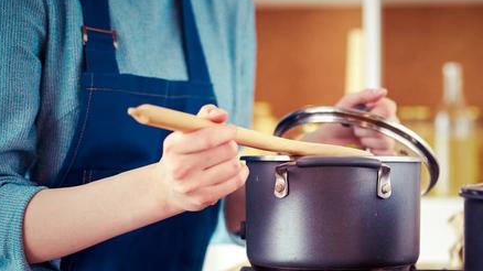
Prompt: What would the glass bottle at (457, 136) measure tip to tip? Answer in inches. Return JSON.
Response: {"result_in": 9.8}

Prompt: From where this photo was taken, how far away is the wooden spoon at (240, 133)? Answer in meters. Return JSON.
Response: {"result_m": 1.273}

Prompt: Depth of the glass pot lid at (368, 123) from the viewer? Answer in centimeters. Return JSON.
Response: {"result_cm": 143.2}

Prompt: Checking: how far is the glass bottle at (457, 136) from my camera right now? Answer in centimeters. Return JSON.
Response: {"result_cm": 241.8}

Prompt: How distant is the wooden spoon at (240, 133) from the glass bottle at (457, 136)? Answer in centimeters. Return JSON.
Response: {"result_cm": 119.9}

